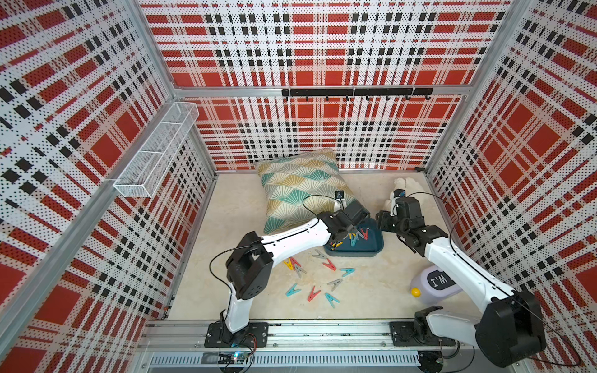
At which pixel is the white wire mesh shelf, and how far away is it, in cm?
(144, 174), 70.6 cm
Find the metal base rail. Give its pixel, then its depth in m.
(295, 347), 0.728 m
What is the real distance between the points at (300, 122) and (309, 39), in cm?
34.3
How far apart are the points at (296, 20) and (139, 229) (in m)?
0.86
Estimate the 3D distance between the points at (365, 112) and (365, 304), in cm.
79.8
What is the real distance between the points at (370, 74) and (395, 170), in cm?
56.9
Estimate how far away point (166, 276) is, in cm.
89.0
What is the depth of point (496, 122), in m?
0.83
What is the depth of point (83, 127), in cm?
56.9
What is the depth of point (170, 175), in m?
0.93
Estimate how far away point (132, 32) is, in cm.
73.1
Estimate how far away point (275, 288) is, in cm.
85.5
